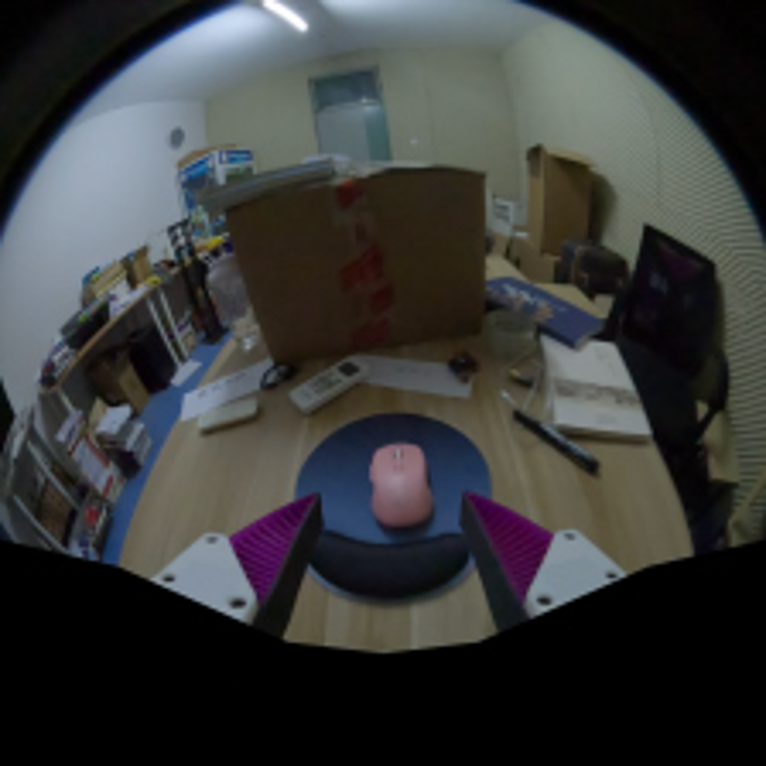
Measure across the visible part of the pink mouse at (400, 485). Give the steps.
Real size ≈ 5.2 cm
Opposite edges: (375, 488), (426, 482)
Apparent size = √((426 - 375)² + (488 - 482)²) = 51 px
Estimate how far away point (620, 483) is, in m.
0.270
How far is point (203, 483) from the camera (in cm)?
35.5
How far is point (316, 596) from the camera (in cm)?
23.5
